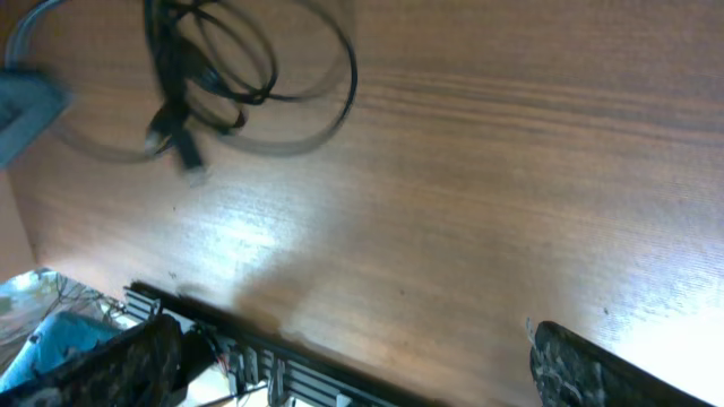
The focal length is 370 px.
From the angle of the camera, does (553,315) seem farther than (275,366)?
No

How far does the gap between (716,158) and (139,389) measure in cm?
34.5

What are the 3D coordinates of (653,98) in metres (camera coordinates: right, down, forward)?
(0.206, -0.073, 0.254)

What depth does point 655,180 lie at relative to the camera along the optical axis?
266mm

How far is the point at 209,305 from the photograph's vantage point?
0.557 metres

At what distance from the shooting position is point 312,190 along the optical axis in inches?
16.07

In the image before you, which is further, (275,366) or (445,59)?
(275,366)

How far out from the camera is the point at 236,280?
51.1cm

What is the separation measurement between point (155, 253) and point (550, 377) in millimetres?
621

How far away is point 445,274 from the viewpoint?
365mm

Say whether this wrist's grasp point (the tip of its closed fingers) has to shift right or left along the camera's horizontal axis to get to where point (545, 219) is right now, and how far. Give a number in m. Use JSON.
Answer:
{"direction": "right", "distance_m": 0.158}

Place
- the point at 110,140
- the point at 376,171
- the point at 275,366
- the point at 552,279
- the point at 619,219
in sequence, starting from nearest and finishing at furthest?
1. the point at 619,219
2. the point at 552,279
3. the point at 376,171
4. the point at 275,366
5. the point at 110,140

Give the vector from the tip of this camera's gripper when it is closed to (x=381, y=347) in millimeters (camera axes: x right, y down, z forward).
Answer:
(27, 135, 334)

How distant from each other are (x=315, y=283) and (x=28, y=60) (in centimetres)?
60.3

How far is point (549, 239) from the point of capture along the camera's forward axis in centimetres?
31.2

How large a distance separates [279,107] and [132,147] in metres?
0.281

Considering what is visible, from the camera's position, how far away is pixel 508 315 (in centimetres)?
34.7

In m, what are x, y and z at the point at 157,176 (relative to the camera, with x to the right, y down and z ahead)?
(-0.289, -0.037, 0.525)

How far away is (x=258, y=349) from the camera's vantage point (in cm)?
50.1

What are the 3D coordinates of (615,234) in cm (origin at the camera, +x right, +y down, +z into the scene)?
(20.4, 2.5, 28.8)

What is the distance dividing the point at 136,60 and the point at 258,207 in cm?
25.7

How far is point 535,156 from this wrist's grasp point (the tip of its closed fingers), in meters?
0.259

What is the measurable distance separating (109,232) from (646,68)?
748mm

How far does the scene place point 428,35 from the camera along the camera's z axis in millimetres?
309

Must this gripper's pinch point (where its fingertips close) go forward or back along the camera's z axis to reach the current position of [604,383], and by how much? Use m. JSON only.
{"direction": "back", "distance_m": 0.027}

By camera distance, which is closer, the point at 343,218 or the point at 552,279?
the point at 552,279

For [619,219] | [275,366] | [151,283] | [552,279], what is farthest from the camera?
[151,283]
